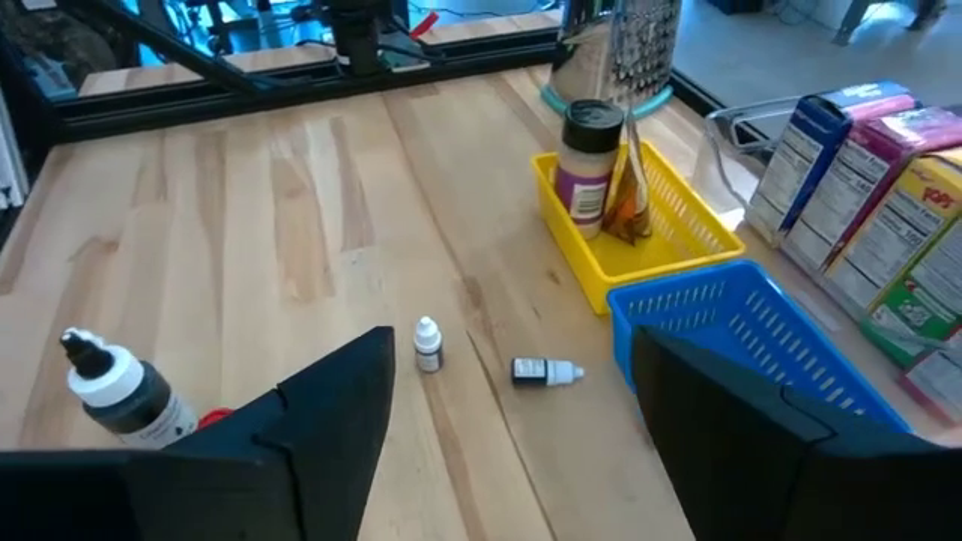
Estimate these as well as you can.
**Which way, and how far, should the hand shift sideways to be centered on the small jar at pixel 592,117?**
Right: 7.4 cm

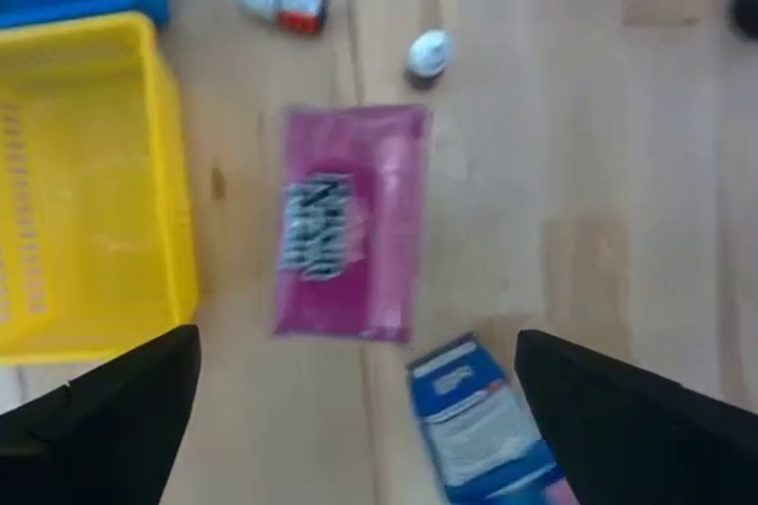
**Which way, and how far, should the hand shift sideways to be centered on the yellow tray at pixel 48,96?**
Left: 16.1 cm

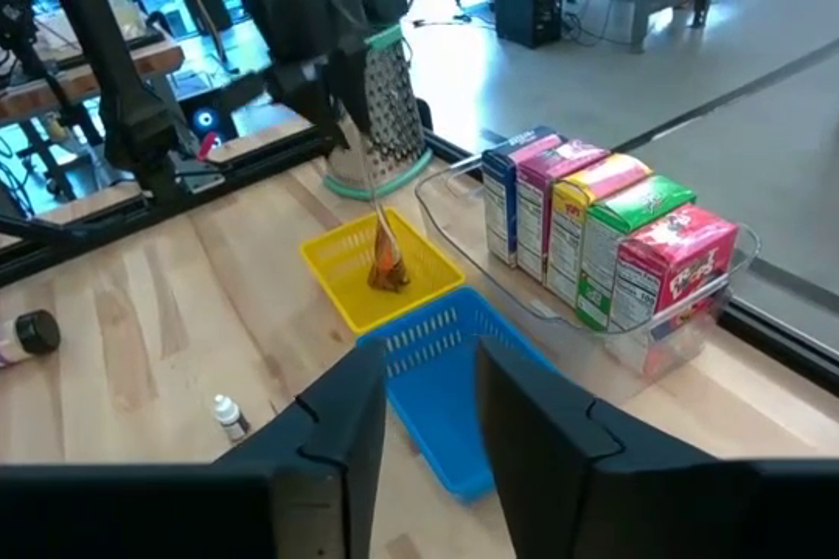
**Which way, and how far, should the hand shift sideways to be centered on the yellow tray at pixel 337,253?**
Left: 6.8 cm

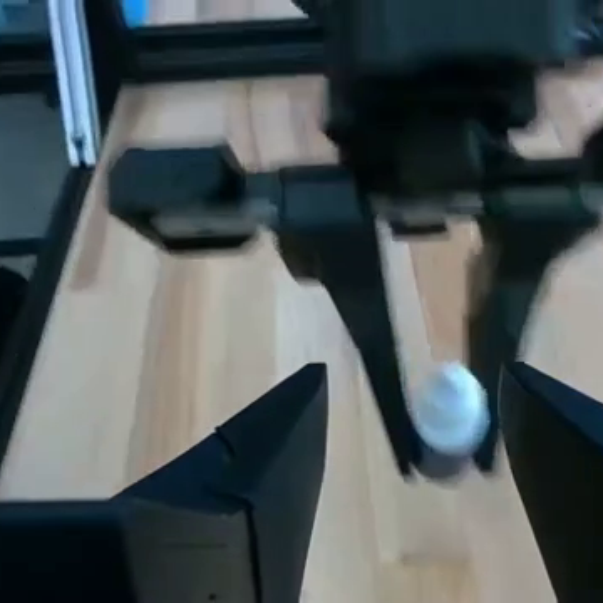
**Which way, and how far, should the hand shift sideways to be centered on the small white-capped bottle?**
Right: 0.9 cm

